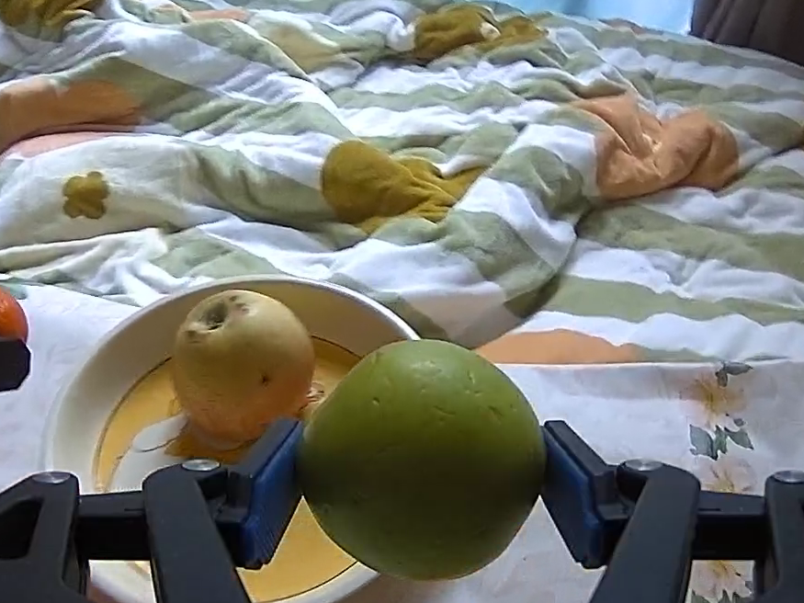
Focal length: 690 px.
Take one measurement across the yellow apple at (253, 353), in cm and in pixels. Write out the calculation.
Physical size ≈ 7.0 cm
Edges: (178, 400), (302, 324)
Size in the image = √((302 − 178)² + (400 − 324)²) = 145 px
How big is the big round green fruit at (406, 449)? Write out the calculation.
Physical size ≈ 4.3 cm
Edges: (327, 397), (520, 525)
Size in the image = √((520 − 327)² + (525 − 397)²) = 232 px
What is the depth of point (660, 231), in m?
0.75
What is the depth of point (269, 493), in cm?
10.5
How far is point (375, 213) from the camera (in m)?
0.73
